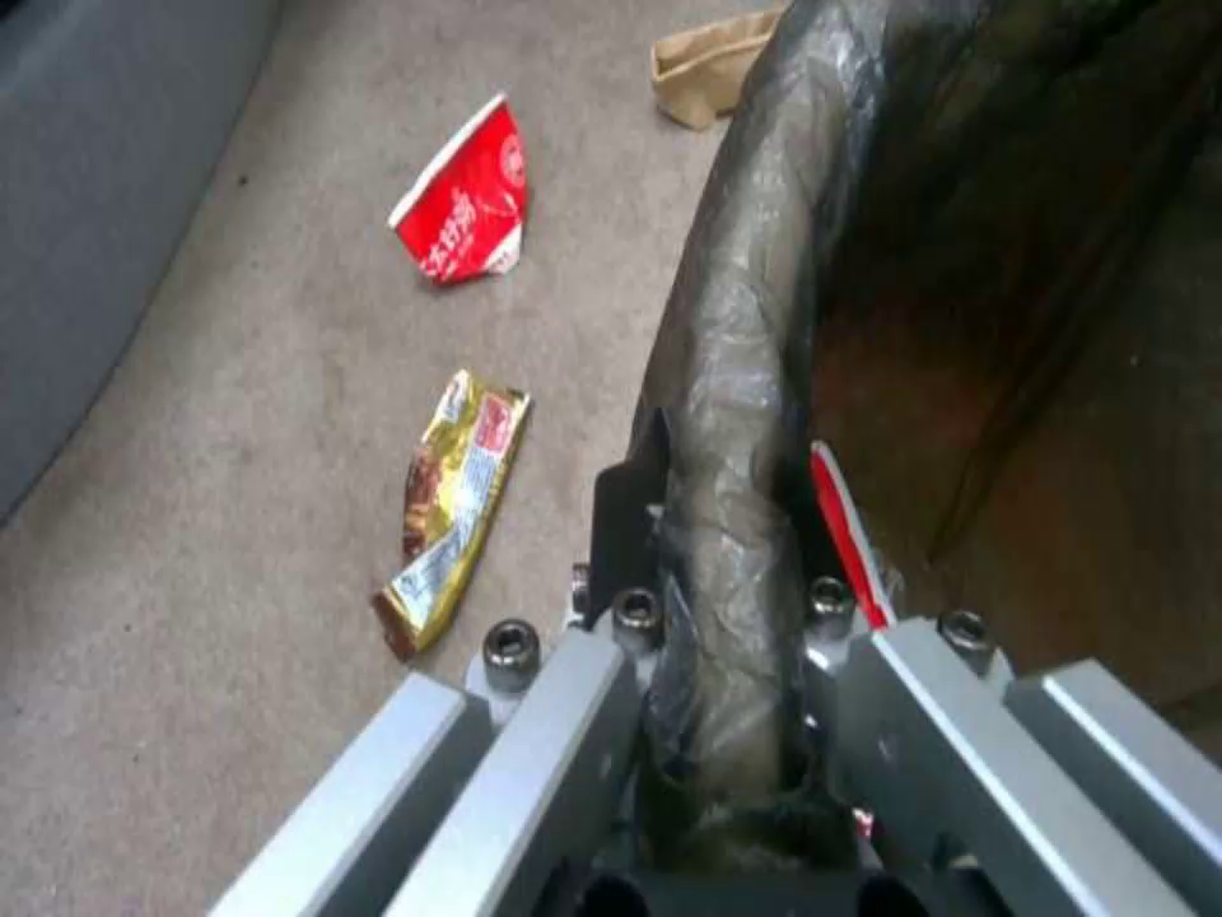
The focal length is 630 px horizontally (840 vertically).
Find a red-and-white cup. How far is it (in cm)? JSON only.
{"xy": [465, 204], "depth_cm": 61.1}
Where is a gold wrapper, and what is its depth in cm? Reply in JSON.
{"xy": [452, 508], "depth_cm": 48.0}
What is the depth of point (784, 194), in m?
0.129
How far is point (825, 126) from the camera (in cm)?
13.5
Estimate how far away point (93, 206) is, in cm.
51.6
